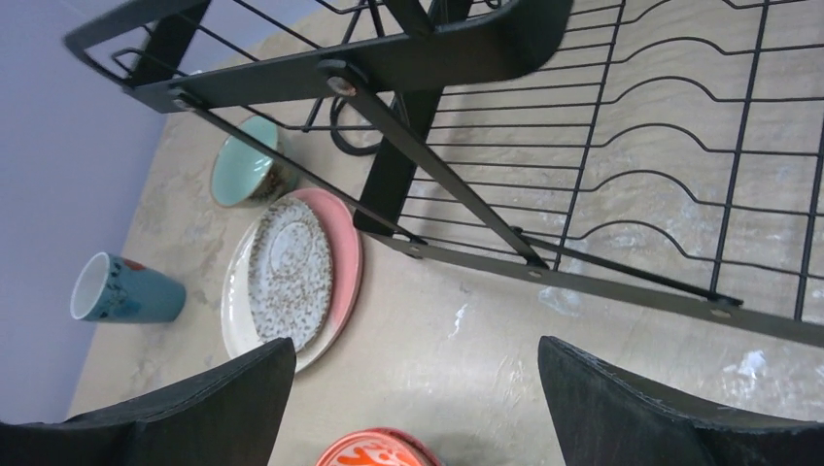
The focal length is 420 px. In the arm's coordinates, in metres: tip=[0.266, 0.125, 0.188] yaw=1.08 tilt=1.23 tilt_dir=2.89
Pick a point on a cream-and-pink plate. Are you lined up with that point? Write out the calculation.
Cream-and-pink plate: pixel (241, 340)
Spot straight below the gripper: (561, 381)
Error right in the image ≈ -0.340 m
Error up in the image ≈ 0.061 m
Image right, in the arm's axes = (cos(yaw), sin(yaw)) = (cos(1.08), sin(1.08)) = (0.471, 0.882)
Image up, in the arm's axes = (-sin(yaw), cos(yaw)) = (-0.882, 0.471)
Move = error right * image right + error up * image up = -0.340 * (0.471, 0.882) + 0.061 * (-0.882, 0.471) = (-0.214, -0.271) m
Goal = tip + move = (0.266, 0.125) + (-0.214, -0.271) = (0.052, -0.146) m
Length of the move = sqrt((-0.214)^2 + (-0.271)^2) = 0.345 m
Lined up (within 0.02 m)? 0.345 >= 0.02, so no
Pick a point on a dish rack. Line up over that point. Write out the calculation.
Dish rack: pixel (553, 186)
Spot straight below the gripper: (561, 381)
Error right in the image ≈ 0.019 m
Error up in the image ≈ 0.138 m
Image right, in the arm's axes = (cos(yaw), sin(yaw)) = (cos(1.08), sin(1.08)) = (0.471, 0.882)
Image up, in the arm's axes = (-sin(yaw), cos(yaw)) = (-0.882, 0.471)
Move = error right * image right + error up * image up = 0.019 * (0.471, 0.882) + 0.138 * (-0.882, 0.471) = (-0.113, 0.082) m
Goal = tip + move = (0.266, 0.125) + (-0.113, 0.082) = (0.153, 0.207) m
Length of the move = sqrt((-0.113)^2 + 0.082^2) = 0.140 m
Lined up already (within 0.02 m)? 0.140 >= 0.02, so no
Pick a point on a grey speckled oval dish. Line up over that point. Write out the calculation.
Grey speckled oval dish: pixel (290, 259)
Spot straight below the gripper: (561, 381)
Error right in the image ≈ -0.265 m
Error up in the image ≈ 0.139 m
Image right, in the arm's axes = (cos(yaw), sin(yaw)) = (cos(1.08), sin(1.08)) = (0.471, 0.882)
Image up, in the arm's axes = (-sin(yaw), cos(yaw)) = (-0.882, 0.471)
Move = error right * image right + error up * image up = -0.265 * (0.471, 0.882) + 0.139 * (-0.882, 0.471) = (-0.247, -0.168) m
Goal = tip + move = (0.266, 0.125) + (-0.247, -0.168) = (0.019, -0.043) m
Length of the move = sqrt((-0.247)^2 + (-0.168)^2) = 0.299 m
Lined up already (within 0.02 m)? 0.299 >= 0.02, so no
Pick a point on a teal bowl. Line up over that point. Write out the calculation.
Teal bowl: pixel (256, 189)
Spot straight below the gripper: (561, 381)
Error right in the image ≈ -0.276 m
Error up in the image ≈ 0.206 m
Image right, in the arm's axes = (cos(yaw), sin(yaw)) = (cos(1.08), sin(1.08)) = (0.471, 0.882)
Image up, in the arm's axes = (-sin(yaw), cos(yaw)) = (-0.882, 0.471)
Move = error right * image right + error up * image up = -0.276 * (0.471, 0.882) + 0.206 * (-0.882, 0.471) = (-0.312, -0.146) m
Goal = tip + move = (0.266, 0.125) + (-0.312, -0.146) = (-0.046, -0.021) m
Length of the move = sqrt((-0.312)^2 + (-0.146)^2) = 0.344 m
Lined up already (within 0.02 m)? 0.344 >= 0.02, so no
